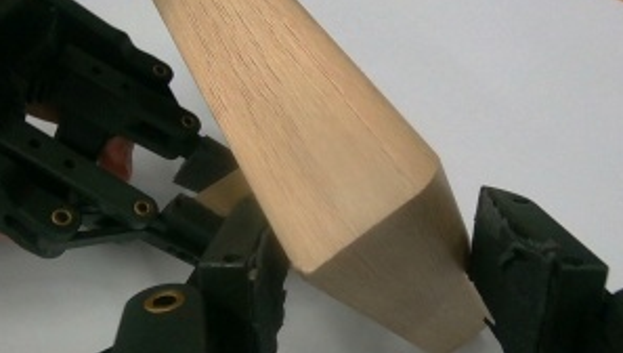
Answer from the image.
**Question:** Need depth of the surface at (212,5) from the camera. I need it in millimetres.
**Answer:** 113 millimetres

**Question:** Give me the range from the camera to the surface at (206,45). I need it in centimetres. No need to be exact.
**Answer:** 11 centimetres

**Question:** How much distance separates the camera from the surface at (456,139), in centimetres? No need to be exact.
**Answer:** 24 centimetres

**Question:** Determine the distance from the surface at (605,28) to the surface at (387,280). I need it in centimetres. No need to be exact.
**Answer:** 29 centimetres

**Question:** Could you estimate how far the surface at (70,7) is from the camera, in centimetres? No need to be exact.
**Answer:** 16 centimetres

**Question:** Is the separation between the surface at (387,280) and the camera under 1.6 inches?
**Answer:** no

